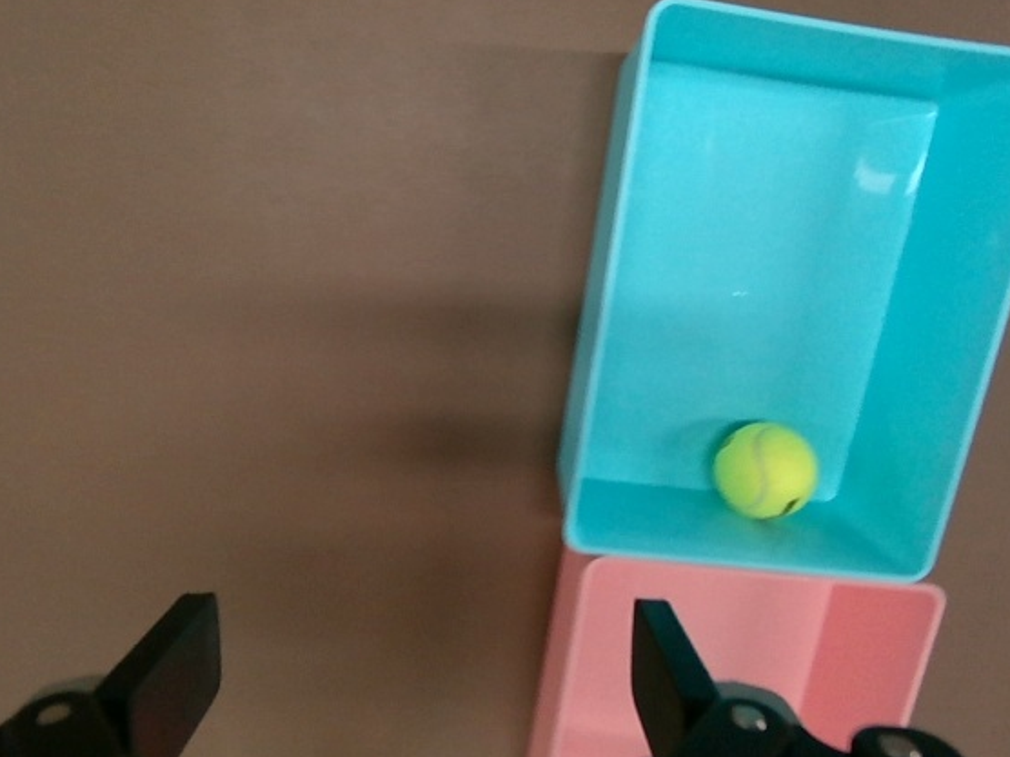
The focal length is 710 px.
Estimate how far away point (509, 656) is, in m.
0.557
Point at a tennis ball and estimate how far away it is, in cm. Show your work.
Location: (767, 465)
Edge pixels: (765, 422), (765, 518)
Span in pixels = 518 − 422 = 96 px
True span ≈ 6.7 cm
Depth = focal length × true span ÷ span in pixels = 710 × 6.7 ÷ 96 = 49.6 cm
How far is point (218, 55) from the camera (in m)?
0.453
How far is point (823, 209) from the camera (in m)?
0.492
